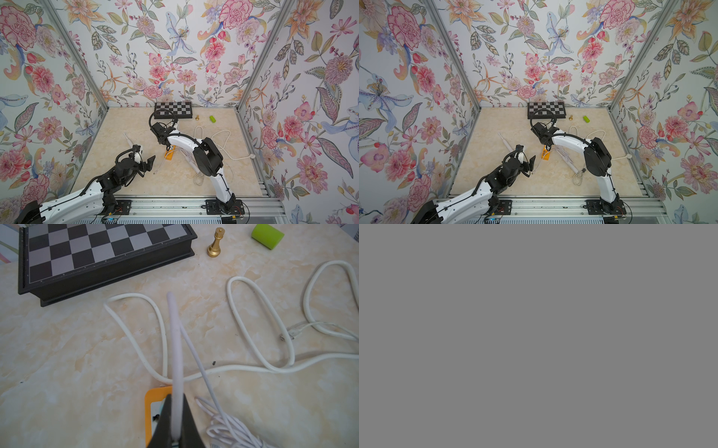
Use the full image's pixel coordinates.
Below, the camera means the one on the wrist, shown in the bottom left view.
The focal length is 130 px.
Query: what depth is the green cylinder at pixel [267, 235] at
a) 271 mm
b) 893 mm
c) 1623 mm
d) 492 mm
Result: a) 271 mm
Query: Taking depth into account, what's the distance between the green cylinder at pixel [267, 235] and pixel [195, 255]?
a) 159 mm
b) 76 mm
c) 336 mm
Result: a) 159 mm
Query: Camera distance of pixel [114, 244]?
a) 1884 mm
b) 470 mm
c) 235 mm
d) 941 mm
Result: c) 235 mm
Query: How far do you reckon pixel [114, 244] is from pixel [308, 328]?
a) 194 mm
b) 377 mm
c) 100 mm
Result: b) 377 mm
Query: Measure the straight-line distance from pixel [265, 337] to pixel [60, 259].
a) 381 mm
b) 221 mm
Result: a) 381 mm
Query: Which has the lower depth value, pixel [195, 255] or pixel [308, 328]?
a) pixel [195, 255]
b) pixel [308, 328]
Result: b) pixel [308, 328]
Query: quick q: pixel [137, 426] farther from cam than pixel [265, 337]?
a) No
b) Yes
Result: a) No
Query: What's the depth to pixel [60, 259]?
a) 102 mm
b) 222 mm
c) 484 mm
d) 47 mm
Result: b) 222 mm
